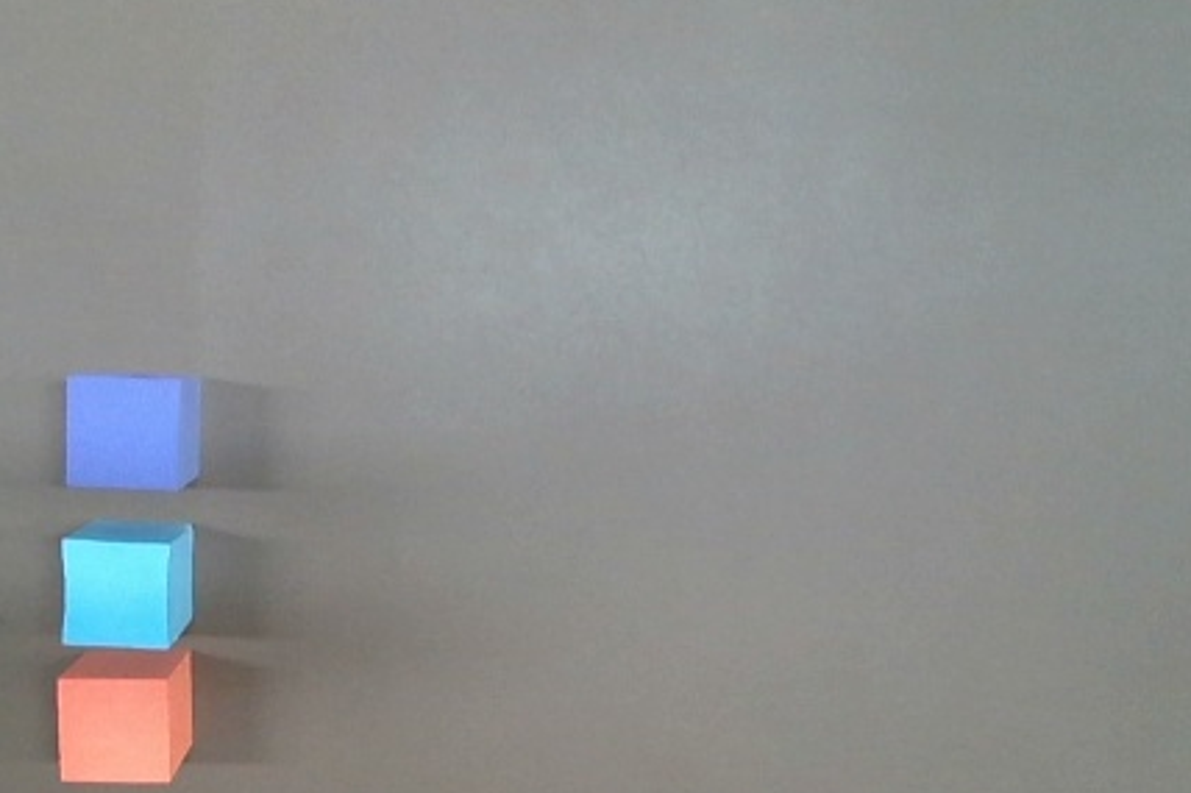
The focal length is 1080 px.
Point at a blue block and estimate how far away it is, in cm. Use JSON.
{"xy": [126, 569], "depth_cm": 57.9}
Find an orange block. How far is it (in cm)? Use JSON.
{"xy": [121, 699], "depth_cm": 59.8}
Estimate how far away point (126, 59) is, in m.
0.61
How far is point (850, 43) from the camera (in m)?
0.61
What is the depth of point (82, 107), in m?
0.61
